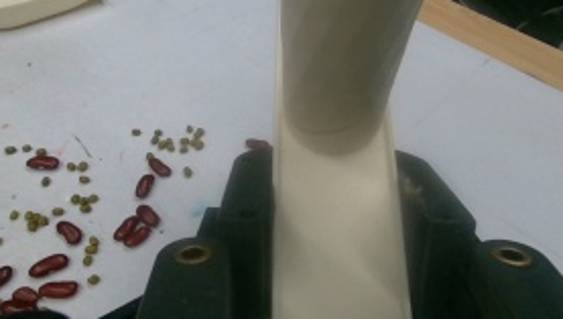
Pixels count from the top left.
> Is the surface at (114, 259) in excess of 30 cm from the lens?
No.
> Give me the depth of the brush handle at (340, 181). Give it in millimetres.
About 95 mm.
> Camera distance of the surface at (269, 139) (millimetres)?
Estimated at 282 mm.
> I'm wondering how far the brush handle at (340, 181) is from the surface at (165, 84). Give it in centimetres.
About 24.2 cm, straight-line.
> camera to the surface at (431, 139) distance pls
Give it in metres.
Somewhere near 0.291 m.
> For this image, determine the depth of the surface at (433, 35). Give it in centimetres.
The surface at (433, 35) sits about 37.7 cm away.
